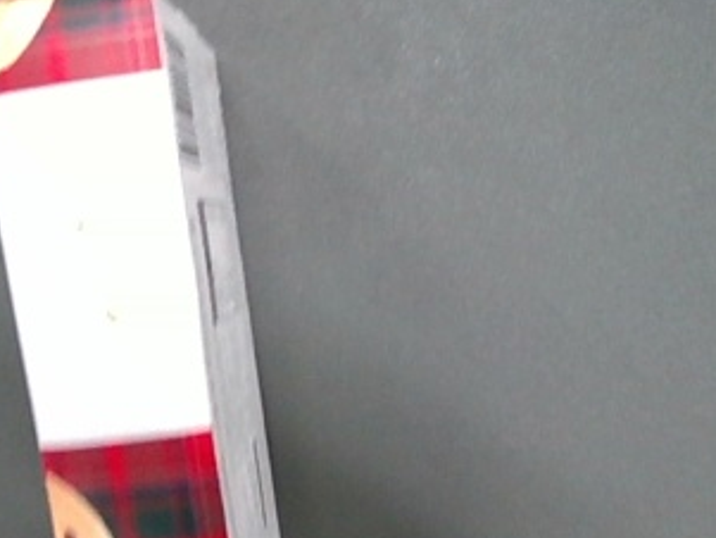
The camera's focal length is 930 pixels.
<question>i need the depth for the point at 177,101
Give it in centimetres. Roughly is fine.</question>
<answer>20</answer>
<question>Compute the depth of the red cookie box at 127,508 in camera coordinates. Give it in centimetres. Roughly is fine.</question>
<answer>19</answer>
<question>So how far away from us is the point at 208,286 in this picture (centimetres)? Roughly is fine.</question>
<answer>21</answer>
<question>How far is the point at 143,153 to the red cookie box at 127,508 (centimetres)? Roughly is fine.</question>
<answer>7</answer>
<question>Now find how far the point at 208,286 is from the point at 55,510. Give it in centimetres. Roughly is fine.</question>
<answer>6</answer>
